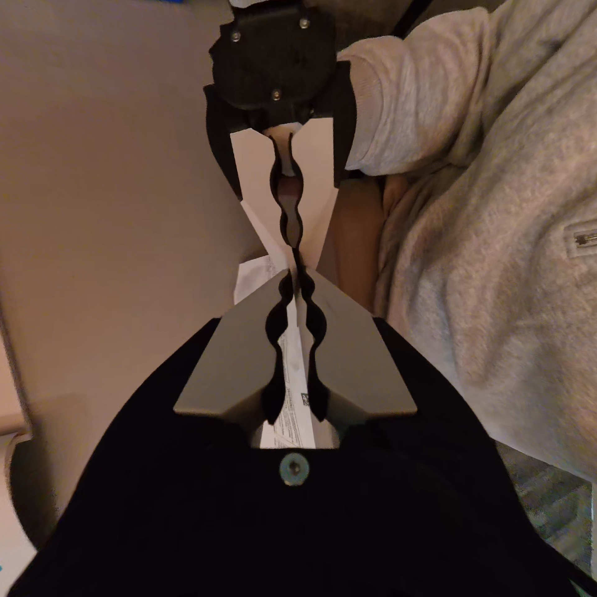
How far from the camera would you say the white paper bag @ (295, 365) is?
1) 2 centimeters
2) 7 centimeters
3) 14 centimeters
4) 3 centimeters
3)

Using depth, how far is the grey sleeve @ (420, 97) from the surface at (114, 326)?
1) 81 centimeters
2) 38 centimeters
2)

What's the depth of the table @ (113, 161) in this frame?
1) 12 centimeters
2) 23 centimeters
2)

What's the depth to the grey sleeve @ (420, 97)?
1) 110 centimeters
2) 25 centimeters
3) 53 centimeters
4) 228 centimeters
2)

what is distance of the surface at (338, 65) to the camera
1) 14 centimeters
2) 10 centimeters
1)

